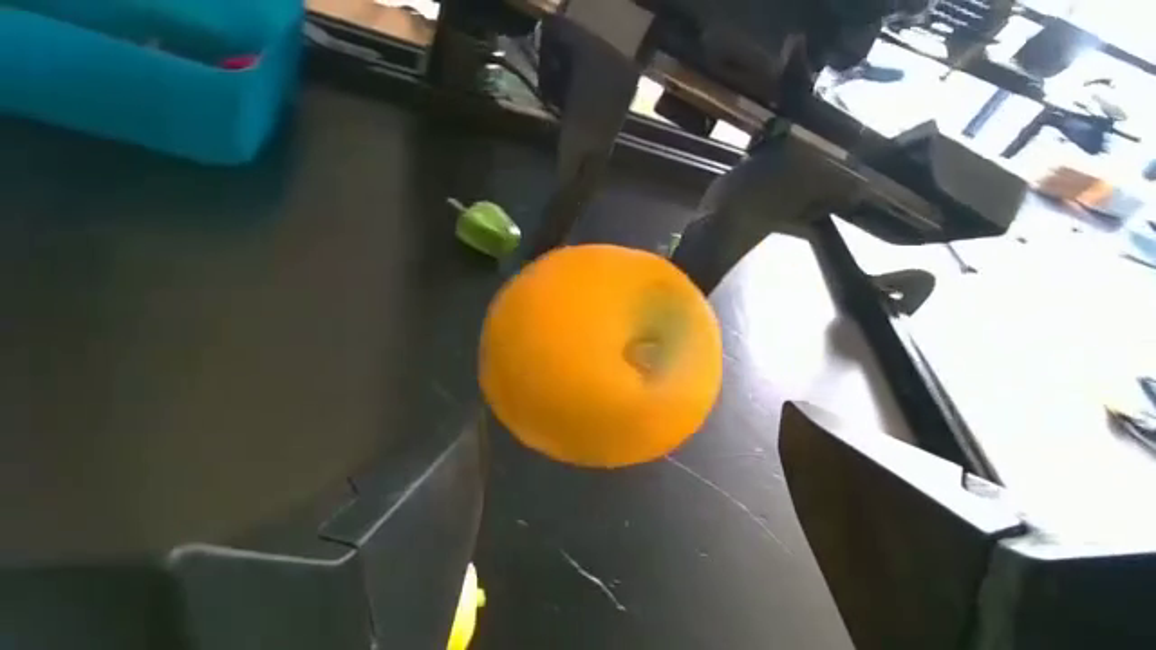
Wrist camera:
The camera sees the yellow-orange fruit at a depth of 5.7 inches.
The yellow-orange fruit is roughly 2.5 inches across.
